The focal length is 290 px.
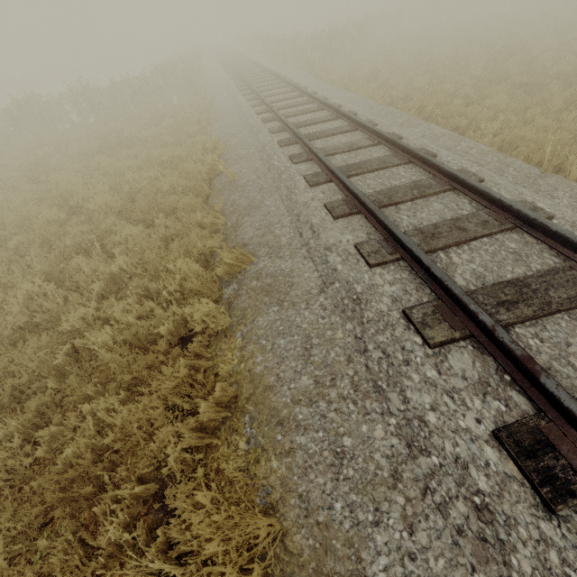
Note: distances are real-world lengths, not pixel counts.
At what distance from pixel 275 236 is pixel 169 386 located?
2.63 metres

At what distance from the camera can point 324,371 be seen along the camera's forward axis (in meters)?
2.75

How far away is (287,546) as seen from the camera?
1.98 m

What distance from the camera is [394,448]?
87.1 inches

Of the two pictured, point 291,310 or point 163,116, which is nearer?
point 291,310

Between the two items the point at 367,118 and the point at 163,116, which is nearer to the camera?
the point at 367,118

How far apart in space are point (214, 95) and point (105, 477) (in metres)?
16.7

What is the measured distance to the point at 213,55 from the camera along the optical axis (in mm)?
31422

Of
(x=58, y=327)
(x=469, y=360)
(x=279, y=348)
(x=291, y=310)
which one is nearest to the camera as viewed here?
(x=469, y=360)

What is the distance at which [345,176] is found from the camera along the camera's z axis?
16.0 ft

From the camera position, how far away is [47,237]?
5.77 metres

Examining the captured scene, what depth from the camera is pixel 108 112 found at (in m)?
15.5

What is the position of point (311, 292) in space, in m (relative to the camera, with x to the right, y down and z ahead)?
(0.28, 0.05, 3.54)

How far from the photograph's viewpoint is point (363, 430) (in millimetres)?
2336

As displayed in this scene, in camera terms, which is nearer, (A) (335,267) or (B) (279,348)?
(B) (279,348)

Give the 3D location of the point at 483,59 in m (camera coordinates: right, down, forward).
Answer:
(7.91, -9.30, 11.69)

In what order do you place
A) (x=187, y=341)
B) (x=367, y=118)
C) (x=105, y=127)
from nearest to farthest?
(x=187, y=341) → (x=367, y=118) → (x=105, y=127)

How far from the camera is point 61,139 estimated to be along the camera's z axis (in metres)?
12.1

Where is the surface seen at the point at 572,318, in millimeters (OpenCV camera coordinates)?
(2588, 276, 2633)
